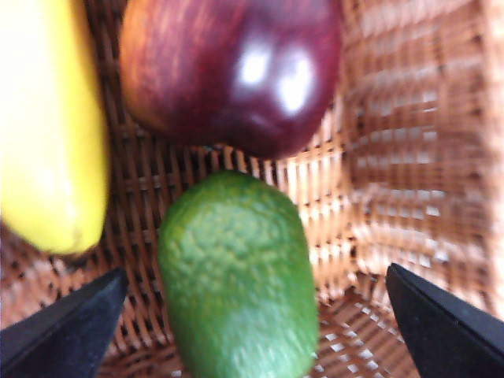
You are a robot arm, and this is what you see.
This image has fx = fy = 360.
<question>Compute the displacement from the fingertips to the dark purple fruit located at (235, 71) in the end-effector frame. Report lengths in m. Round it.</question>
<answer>left 0.01 meters, up 0.07 meters, back 0.01 meters</answer>
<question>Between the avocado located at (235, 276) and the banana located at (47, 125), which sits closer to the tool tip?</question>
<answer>the avocado</answer>
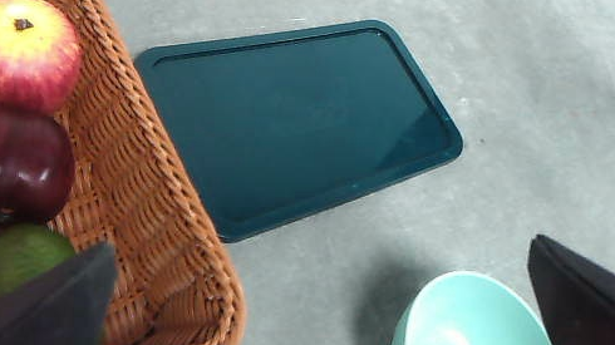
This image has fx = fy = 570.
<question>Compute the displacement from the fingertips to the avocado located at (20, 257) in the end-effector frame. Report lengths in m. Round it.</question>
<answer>left 0.15 meters, down 0.09 meters, forward 0.13 meters</answer>
